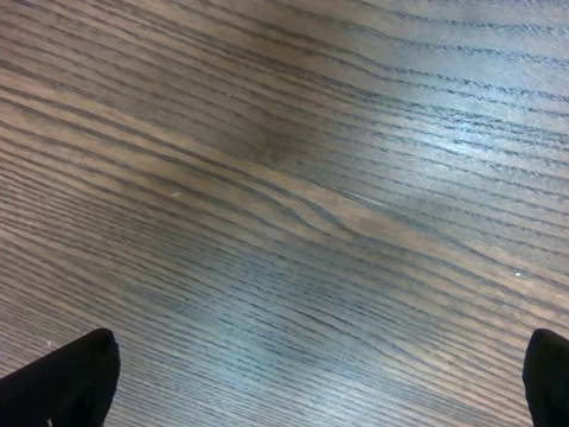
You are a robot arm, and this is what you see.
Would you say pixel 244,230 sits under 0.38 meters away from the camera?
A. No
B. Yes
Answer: B
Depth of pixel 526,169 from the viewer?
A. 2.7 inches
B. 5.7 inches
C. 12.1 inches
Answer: B
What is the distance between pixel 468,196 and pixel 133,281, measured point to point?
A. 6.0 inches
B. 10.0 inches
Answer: A
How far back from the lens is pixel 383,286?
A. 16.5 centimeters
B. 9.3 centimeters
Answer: A
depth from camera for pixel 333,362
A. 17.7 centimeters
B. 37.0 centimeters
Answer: A
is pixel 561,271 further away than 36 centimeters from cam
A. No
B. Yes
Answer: A
